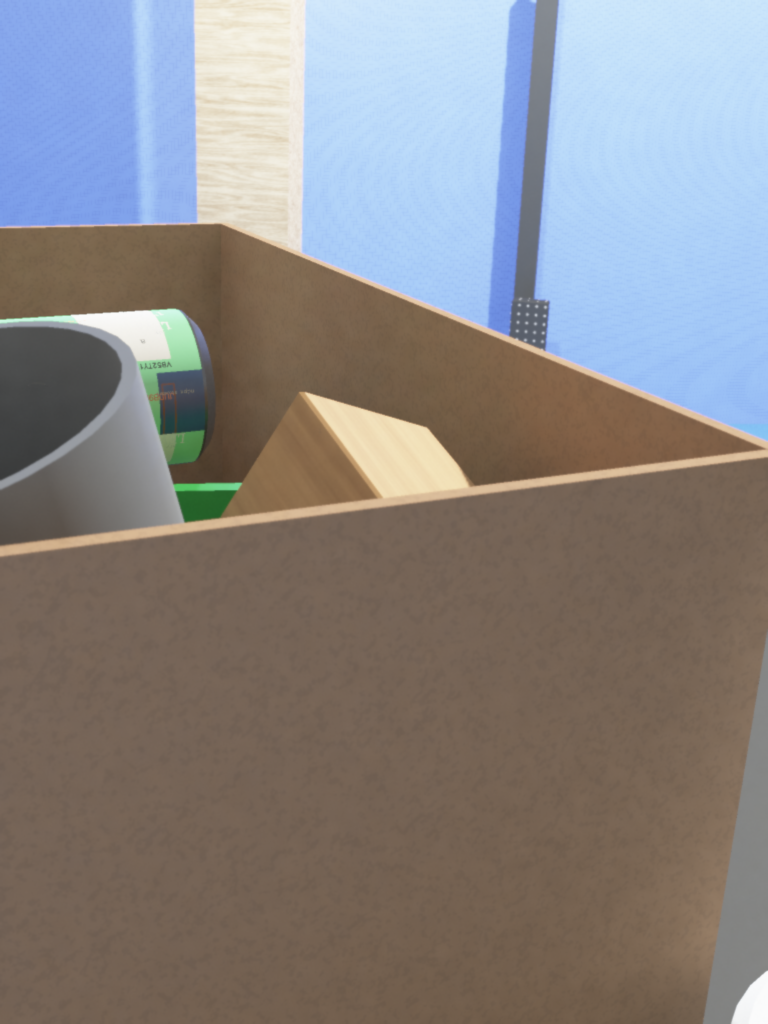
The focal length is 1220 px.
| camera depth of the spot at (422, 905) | 26.2 centimetres |
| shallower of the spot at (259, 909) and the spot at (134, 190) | The spot at (259, 909) |
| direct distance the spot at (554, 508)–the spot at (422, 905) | 9.1 centimetres |
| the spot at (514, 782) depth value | 26.2 centimetres |
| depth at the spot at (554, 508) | 24.2 centimetres |
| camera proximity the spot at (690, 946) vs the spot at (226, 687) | The spot at (226, 687) |
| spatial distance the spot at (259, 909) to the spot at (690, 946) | 12.4 centimetres |
